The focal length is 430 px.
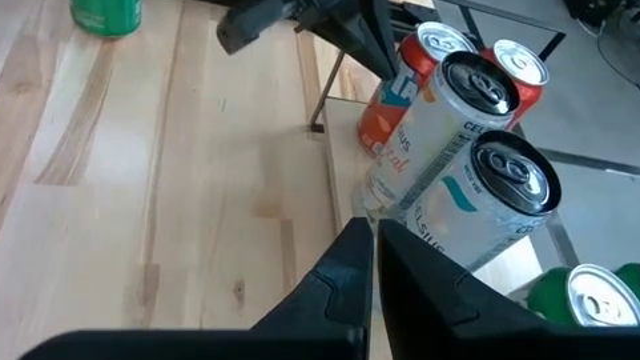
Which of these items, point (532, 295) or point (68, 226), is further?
point (68, 226)

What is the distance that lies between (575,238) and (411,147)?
175.8 cm

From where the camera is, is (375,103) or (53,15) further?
(53,15)

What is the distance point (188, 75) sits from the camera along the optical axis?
0.461 m

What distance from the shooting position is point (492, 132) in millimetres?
228

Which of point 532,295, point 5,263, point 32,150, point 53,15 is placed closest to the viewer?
point 532,295

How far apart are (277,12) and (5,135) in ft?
0.844

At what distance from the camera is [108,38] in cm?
45.7

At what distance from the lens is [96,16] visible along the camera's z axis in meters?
0.427

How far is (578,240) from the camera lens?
5.610ft

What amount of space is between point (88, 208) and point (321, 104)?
24.2 cm

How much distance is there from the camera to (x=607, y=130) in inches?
89.94

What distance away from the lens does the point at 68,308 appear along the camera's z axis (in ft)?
1.006

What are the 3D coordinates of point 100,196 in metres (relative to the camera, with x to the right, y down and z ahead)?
(-0.177, 0.013, 0.358)

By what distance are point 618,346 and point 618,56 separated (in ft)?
11.808

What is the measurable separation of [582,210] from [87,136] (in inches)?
78.25

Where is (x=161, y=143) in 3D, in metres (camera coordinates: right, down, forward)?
(-0.145, -0.034, 0.404)

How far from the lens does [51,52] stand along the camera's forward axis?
42.5 centimetres

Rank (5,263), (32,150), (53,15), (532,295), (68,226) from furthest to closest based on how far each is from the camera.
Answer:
(53,15), (32,150), (68,226), (5,263), (532,295)

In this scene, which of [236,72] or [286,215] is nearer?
[286,215]

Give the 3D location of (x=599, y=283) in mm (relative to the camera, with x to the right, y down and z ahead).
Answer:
(157, 58, 235)

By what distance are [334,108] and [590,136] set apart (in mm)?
2255

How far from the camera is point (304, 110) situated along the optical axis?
1.585 feet
